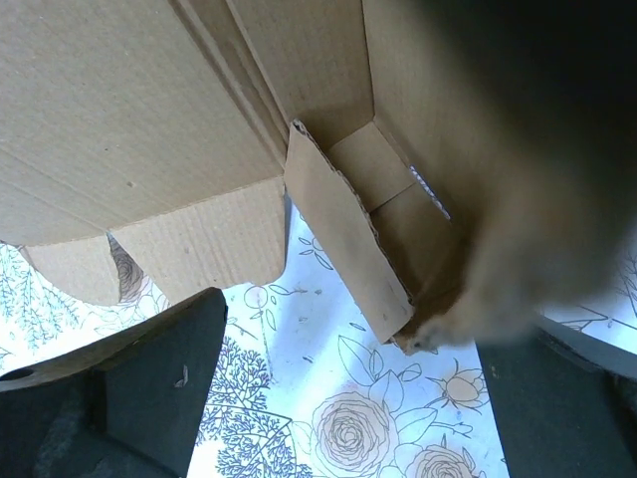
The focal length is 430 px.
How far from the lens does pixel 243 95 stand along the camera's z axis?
0.495 ft

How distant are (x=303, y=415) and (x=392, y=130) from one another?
0.134 metres

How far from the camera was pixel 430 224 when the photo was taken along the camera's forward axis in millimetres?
184

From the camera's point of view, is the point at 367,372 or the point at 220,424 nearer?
the point at 367,372

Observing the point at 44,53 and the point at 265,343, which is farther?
the point at 265,343

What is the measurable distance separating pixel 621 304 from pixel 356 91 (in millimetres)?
135

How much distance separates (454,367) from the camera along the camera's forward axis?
17.9cm

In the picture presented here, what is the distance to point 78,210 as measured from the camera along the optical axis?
195 mm

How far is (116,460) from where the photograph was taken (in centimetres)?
8.3

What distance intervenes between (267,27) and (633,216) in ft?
0.508

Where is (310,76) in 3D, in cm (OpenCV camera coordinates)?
(-0.3, -5.8, 15.5)

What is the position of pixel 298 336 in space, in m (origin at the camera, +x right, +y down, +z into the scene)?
(-0.009, 0.046, 0.203)

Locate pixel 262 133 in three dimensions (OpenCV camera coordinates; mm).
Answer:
(-21, -40, 169)

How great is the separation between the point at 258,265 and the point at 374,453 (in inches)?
3.94

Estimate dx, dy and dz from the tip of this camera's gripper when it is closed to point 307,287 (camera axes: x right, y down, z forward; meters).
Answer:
(-0.015, 0.003, 0.055)

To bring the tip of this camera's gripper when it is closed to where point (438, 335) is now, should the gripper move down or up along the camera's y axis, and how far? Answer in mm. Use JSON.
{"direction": "down", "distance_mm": 21}

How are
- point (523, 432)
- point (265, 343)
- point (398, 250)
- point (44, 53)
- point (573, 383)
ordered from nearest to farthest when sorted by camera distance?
1. point (573, 383)
2. point (523, 432)
3. point (44, 53)
4. point (398, 250)
5. point (265, 343)

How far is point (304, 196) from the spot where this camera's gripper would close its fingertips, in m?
0.056

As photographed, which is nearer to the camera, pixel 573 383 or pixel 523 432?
pixel 573 383

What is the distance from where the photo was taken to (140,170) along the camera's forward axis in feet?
0.575

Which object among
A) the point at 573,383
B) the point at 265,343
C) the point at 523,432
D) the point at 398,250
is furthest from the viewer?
the point at 265,343

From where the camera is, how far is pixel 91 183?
0.589 ft

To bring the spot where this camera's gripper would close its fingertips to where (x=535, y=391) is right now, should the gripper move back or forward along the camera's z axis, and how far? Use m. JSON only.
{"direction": "back", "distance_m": 0.056}

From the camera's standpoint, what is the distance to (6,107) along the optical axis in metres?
0.138

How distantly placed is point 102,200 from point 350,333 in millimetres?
122

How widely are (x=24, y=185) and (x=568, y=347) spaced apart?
193 millimetres

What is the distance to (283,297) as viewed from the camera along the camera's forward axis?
208mm
